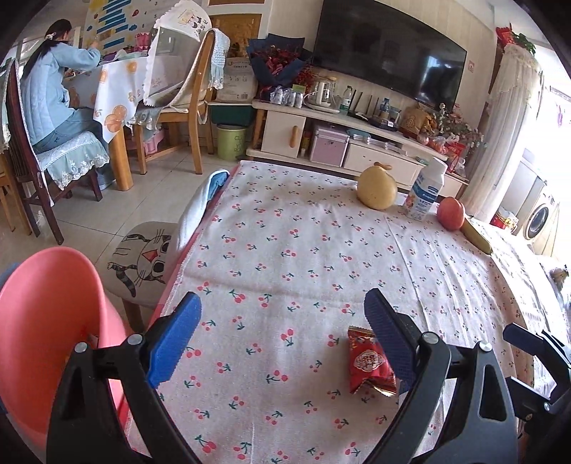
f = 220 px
Which is farther out, the surface at (x=282, y=150) or the surface at (x=293, y=61)? -> The surface at (x=282, y=150)
Which is farther out, the surface at (x=188, y=332) or the surface at (x=264, y=141)? -> The surface at (x=264, y=141)
What is the distance between the camera and the surface at (x=444, y=121)? No need to be exact. -> 1.2 m
Let me check the distance from the surface at (x=264, y=141) to the surface at (x=444, y=121). No need to be exact. -> 1.5 m
